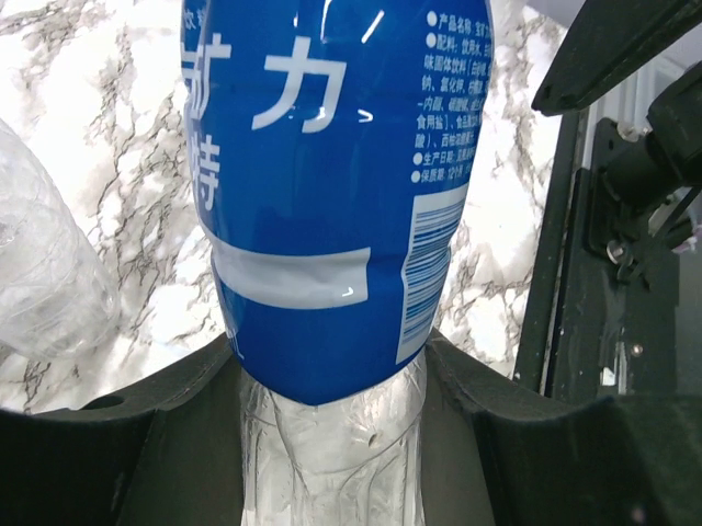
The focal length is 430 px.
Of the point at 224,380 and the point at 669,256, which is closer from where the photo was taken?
the point at 224,380

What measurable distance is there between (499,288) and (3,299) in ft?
1.110

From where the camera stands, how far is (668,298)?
0.427m

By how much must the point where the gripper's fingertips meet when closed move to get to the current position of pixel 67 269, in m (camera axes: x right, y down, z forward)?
(-0.120, -0.018, 0.038)

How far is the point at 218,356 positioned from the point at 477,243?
12.74 inches

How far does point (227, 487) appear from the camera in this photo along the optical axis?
0.106 metres

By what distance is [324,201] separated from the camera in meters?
0.064

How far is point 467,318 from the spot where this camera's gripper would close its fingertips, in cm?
23.1

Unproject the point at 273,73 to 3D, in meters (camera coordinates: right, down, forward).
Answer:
(-0.011, -0.027, 0.059)

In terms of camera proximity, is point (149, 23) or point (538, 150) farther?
point (538, 150)

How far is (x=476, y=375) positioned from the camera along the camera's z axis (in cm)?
9.0

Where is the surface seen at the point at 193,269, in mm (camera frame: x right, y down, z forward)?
(-115, 1, 308)

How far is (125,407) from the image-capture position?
2.82 inches

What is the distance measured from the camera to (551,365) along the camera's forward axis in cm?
36.8

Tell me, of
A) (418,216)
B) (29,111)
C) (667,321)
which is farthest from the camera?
(667,321)

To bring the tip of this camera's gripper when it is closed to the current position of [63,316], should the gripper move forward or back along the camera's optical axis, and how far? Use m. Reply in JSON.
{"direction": "forward", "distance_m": 0.058}

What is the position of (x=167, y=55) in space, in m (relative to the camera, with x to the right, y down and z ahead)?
(-0.164, -0.188, 0.375)

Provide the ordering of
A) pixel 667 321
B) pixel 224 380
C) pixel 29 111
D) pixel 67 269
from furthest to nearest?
pixel 667 321
pixel 29 111
pixel 67 269
pixel 224 380

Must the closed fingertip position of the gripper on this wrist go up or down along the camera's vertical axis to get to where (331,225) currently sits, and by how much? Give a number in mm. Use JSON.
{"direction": "up", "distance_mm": 25}

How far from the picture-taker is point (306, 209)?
2.52 inches

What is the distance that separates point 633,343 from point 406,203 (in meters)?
0.417

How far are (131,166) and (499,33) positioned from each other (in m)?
0.457

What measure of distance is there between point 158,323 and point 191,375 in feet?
0.718

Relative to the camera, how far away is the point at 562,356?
1.217 ft

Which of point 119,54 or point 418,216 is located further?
point 119,54

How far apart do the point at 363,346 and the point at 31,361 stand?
27.2 cm

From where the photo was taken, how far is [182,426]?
0.259ft
